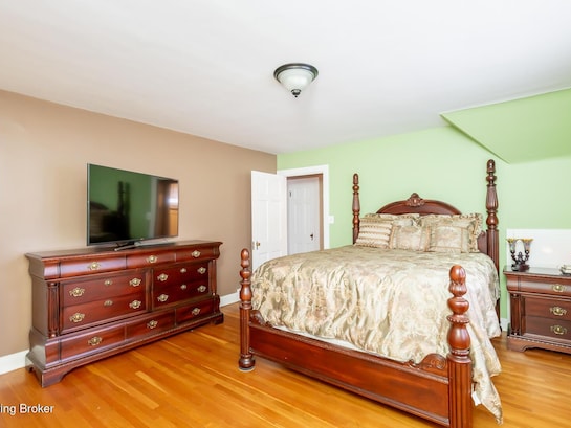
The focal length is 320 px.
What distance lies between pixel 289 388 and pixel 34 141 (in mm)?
3072

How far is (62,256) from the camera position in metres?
2.54

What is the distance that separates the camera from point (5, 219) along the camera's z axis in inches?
106

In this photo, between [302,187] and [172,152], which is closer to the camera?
[172,152]

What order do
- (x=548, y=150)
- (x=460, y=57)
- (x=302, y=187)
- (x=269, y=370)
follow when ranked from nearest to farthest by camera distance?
(x=460, y=57) < (x=269, y=370) < (x=548, y=150) < (x=302, y=187)

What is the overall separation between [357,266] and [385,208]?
2.15 m

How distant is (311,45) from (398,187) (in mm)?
2753

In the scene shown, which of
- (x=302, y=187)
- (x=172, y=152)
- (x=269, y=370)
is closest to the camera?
(x=269, y=370)

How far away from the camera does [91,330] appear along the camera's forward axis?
2736mm

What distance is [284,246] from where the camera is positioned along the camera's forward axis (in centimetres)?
532

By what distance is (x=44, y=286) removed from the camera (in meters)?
2.56

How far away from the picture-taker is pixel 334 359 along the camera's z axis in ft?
7.41

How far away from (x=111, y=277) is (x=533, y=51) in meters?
3.72

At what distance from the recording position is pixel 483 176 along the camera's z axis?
12.2 feet

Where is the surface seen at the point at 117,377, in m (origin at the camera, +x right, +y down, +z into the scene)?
(-1.37, 1.33, 2.57)

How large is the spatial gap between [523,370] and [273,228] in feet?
11.2

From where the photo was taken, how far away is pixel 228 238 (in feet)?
15.4

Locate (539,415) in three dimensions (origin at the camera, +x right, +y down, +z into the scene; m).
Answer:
(1.59, 1.27, 2.06)

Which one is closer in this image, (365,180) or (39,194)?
(39,194)

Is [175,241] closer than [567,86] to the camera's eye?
No

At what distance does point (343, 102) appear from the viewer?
309 centimetres

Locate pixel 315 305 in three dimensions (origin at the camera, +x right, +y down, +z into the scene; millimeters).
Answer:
(226, 684, 2408)

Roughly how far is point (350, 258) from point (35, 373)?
2.84 metres
